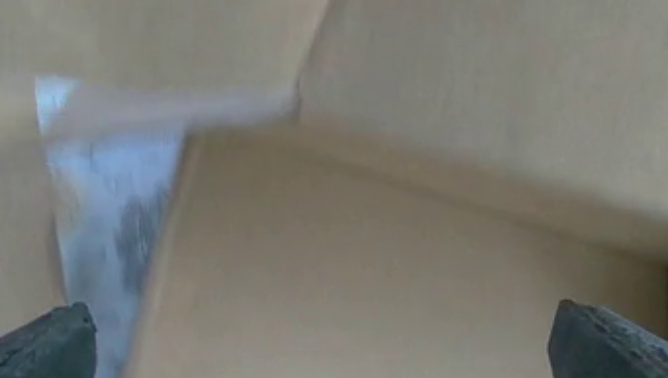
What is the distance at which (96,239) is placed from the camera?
1.080ft

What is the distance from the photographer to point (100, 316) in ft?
1.053

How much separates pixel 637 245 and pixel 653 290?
3.9 cm

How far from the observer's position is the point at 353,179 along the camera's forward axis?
38.9 cm

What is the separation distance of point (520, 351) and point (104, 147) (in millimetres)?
212

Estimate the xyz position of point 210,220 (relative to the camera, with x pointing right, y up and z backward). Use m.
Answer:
(-0.051, -0.013, -0.352)

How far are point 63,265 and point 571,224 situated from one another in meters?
0.241

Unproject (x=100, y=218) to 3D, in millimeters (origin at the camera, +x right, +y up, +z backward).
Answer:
(-92, -12, -333)

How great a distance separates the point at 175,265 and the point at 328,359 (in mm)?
76

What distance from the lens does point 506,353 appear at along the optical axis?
0.396 meters

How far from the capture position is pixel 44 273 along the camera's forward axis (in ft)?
1.015

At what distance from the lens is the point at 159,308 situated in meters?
0.331

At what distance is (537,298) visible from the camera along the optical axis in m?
0.414

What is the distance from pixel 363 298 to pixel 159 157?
0.351 ft

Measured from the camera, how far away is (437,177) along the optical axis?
386 millimetres

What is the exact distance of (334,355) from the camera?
357 millimetres

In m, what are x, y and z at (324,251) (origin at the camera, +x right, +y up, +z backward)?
(-0.004, -0.028, -0.371)
